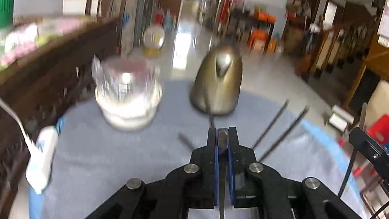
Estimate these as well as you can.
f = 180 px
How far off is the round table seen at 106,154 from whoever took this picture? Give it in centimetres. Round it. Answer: around 33 cm
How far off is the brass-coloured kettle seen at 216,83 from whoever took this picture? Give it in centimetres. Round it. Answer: around 54 cm
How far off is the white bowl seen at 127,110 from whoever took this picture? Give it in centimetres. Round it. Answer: around 39 cm
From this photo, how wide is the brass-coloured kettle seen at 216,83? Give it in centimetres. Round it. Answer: around 14 cm
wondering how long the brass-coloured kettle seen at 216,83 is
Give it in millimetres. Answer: around 202 mm
